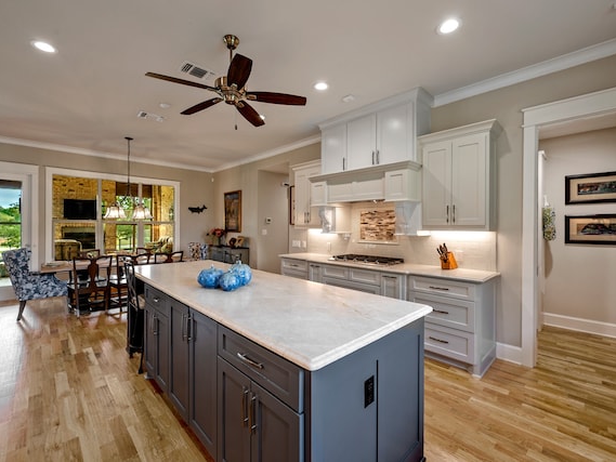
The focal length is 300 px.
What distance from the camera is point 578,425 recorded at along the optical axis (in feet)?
6.71

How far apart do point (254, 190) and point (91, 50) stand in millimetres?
3921

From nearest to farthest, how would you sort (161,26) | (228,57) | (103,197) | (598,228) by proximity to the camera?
(161,26)
(228,57)
(598,228)
(103,197)

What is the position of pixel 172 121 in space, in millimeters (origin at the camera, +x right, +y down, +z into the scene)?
(-1962, -1589, 4348)

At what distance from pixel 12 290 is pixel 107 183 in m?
2.52

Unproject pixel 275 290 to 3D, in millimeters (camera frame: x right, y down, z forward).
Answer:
(-224, 414, 2080)

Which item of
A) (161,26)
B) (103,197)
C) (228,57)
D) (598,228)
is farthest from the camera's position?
(103,197)

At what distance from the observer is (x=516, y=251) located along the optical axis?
2946 mm

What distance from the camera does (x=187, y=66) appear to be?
9.13 ft

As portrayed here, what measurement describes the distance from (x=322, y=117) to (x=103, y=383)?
12.5ft

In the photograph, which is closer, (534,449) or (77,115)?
(534,449)

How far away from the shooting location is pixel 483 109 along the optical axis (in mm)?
3166

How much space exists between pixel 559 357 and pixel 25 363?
17.6ft

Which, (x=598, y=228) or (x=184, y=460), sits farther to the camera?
(x=598, y=228)

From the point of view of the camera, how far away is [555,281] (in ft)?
13.1

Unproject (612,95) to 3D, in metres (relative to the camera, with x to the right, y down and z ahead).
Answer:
(2.52, -1.12, 2.46)

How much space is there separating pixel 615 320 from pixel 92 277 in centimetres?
698

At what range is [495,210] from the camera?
3.06m

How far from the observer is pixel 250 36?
2375 millimetres

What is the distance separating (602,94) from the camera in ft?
8.19

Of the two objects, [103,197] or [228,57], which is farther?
[103,197]

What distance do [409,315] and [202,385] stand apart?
4.03 feet

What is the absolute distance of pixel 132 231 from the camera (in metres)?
6.74
